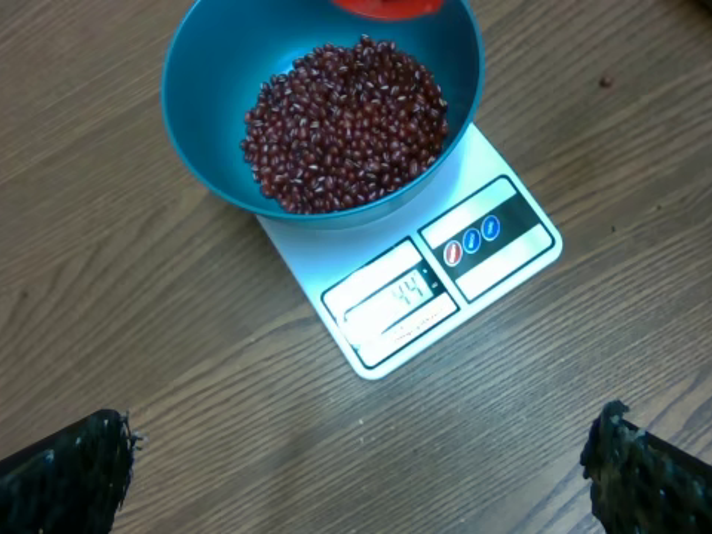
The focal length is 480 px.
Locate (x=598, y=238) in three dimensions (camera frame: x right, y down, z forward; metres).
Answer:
(0.157, -0.019, 0.308)

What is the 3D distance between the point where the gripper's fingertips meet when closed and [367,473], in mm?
213

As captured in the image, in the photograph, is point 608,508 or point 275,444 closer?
point 608,508

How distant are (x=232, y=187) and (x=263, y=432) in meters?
0.152

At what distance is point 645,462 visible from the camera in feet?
0.254

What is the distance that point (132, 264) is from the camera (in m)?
0.345

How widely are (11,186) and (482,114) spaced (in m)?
0.363

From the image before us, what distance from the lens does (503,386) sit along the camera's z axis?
29.2cm

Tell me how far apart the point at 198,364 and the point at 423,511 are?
168 millimetres

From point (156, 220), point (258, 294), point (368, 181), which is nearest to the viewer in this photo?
point (368, 181)

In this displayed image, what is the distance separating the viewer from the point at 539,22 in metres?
0.357

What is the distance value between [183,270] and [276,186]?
99 millimetres

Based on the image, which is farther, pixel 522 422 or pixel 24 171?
pixel 24 171

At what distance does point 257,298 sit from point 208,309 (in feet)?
0.113

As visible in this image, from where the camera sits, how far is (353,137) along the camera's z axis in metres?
0.282

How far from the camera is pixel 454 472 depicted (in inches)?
11.12

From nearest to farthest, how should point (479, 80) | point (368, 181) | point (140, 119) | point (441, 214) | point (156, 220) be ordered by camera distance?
point (479, 80)
point (368, 181)
point (441, 214)
point (156, 220)
point (140, 119)

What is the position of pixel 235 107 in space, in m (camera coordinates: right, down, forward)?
(-0.077, -0.101, 0.307)

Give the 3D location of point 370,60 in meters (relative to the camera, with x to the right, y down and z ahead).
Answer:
(0.009, -0.130, 0.302)

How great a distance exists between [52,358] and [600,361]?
36.0 centimetres

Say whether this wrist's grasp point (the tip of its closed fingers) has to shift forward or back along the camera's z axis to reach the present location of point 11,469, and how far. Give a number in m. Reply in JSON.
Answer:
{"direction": "back", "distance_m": 0.027}

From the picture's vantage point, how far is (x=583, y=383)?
0.286m

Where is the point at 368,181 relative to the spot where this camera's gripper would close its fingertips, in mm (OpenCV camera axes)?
(6, -83, 184)

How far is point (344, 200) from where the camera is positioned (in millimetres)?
282

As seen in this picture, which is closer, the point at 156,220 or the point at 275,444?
the point at 275,444

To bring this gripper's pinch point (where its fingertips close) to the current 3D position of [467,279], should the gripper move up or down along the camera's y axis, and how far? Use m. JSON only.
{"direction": "up", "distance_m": 0.026}

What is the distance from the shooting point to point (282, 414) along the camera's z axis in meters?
0.303
